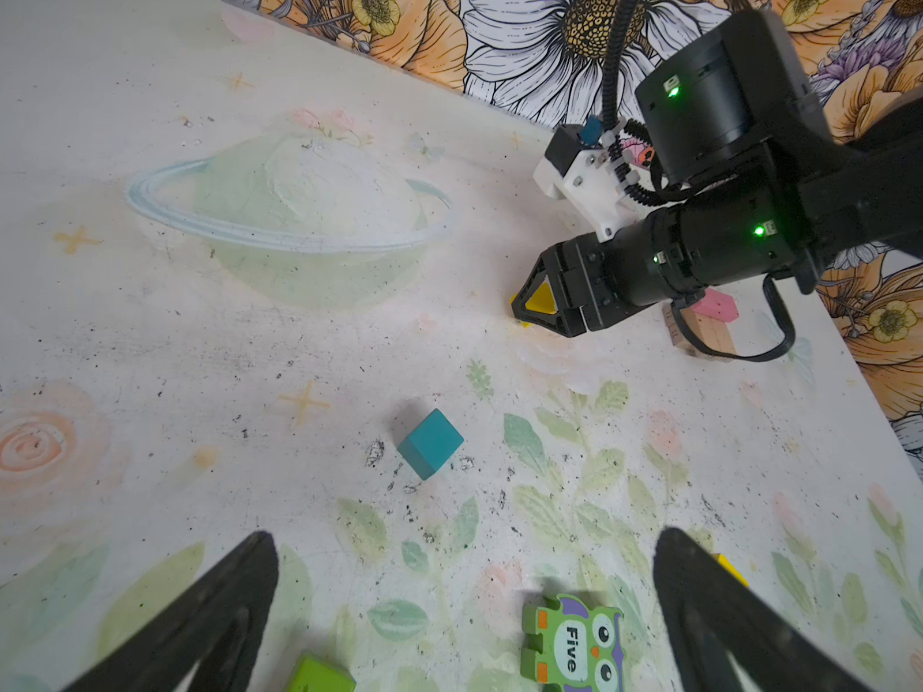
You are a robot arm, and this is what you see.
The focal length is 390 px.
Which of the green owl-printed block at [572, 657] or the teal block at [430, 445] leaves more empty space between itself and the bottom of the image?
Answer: the teal block
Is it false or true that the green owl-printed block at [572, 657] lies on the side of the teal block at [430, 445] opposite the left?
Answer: true
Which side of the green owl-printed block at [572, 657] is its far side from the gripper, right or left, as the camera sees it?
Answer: right
